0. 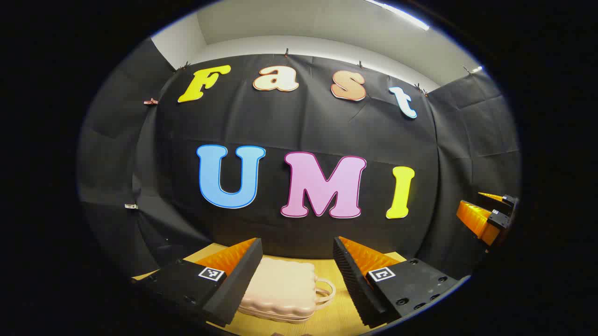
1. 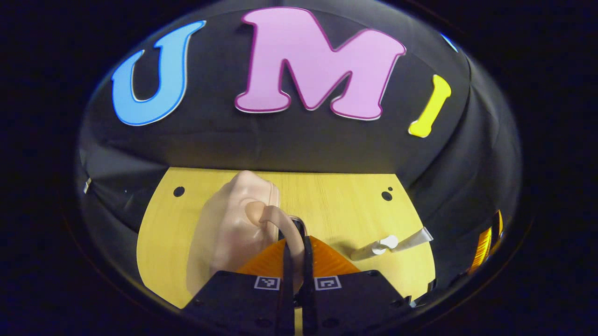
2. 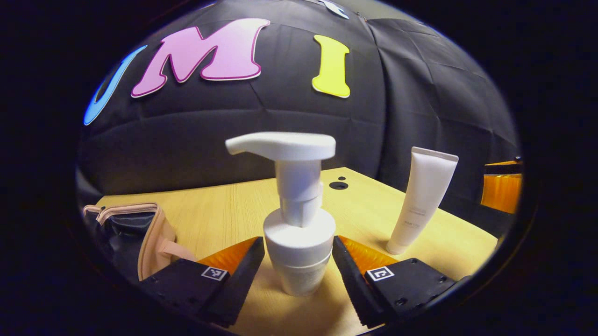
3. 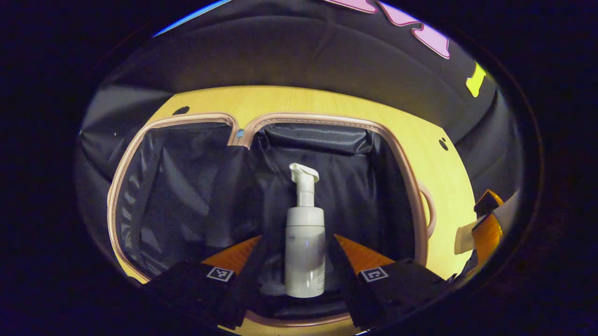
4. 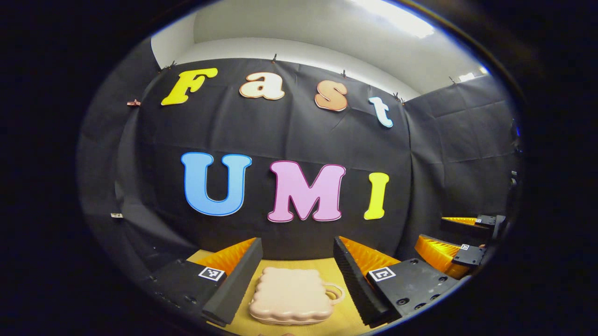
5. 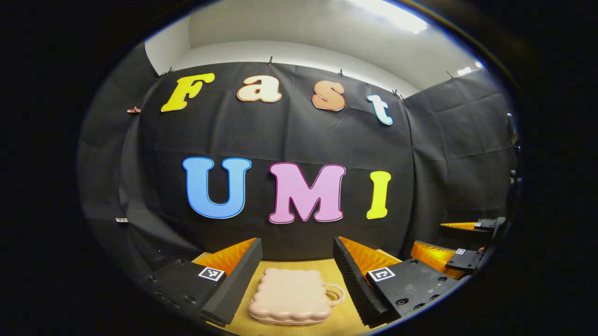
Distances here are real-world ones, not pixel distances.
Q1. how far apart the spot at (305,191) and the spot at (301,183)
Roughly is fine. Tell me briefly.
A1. Roughly 2 inches.

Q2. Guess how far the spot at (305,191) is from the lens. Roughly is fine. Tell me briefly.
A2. 27 inches from the camera.

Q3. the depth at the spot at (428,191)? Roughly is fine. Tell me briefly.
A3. 31 inches.

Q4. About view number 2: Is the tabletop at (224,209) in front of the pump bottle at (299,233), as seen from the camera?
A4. no

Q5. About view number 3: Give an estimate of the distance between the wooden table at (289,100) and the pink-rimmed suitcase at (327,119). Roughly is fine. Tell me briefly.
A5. I'd say 7 inches.

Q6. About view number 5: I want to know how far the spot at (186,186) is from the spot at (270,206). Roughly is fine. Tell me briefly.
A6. About 17 inches apart.

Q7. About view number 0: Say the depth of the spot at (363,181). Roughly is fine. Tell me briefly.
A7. Approximately 28 inches.

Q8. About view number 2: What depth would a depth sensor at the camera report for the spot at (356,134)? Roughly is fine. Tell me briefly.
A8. 22 inches.

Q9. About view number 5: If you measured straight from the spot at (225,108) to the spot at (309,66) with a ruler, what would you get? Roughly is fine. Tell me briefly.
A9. Estimated: 29 inches.

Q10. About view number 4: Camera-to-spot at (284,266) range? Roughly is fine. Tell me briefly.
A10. 27 inches from the camera.

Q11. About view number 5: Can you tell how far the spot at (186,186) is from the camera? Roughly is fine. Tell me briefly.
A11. Around 22 inches.

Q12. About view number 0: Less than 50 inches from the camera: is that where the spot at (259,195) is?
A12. yes

